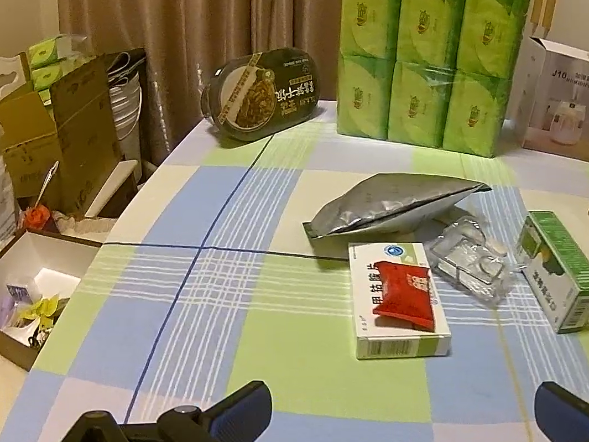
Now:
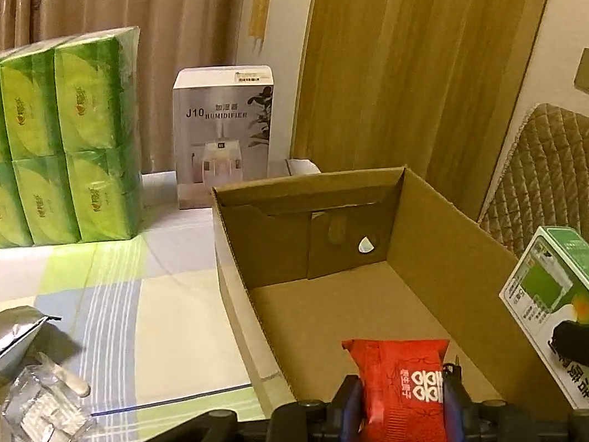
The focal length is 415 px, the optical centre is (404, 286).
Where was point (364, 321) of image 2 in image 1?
out of view
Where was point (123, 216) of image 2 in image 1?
[492, 136]
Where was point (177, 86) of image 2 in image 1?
[548, 48]
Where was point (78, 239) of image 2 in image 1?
[439, 145]
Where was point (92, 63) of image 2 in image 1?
[506, 7]
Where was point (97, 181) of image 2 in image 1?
[481, 102]
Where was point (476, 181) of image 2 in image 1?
out of view
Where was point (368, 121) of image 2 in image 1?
out of view
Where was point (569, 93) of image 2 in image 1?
out of view
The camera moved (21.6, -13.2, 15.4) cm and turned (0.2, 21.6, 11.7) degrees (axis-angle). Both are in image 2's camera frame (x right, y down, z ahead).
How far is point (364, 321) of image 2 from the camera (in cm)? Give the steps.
Match in image 1: out of view, so can't triangulate
Depth by eye ~ 43.4 cm
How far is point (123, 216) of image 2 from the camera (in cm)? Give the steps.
Match in image 1: (492, 136)
Lens distortion: too large to triangulate
Depth by eye ~ 42.5 cm
